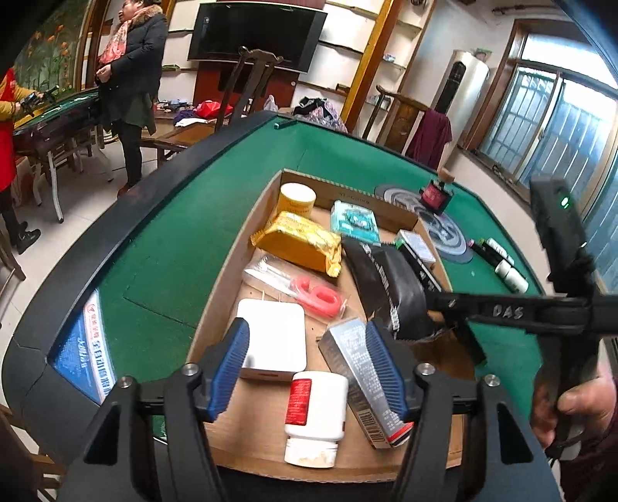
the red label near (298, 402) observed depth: 11.0 cm.
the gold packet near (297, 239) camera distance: 20.3 cm.
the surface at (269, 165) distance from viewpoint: 37.4 cm.
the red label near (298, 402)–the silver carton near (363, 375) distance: 4.5 cm.
